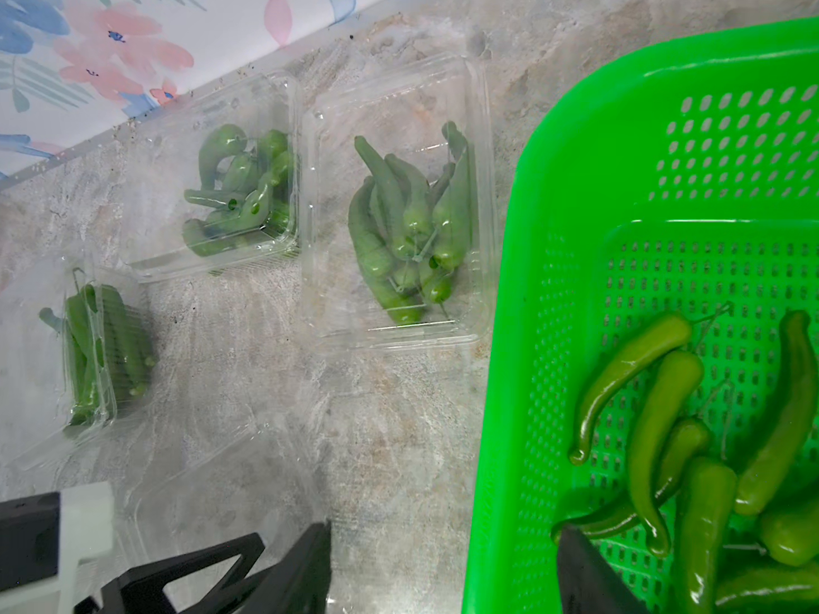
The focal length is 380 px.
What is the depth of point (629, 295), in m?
0.237
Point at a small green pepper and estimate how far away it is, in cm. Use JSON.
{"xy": [668, 333], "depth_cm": 20.8}
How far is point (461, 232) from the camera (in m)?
0.244
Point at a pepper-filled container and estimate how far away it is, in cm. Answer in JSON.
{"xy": [400, 228], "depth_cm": 25.6}
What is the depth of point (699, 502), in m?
0.181
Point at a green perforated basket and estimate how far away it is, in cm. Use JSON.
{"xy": [776, 168], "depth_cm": 19.1}
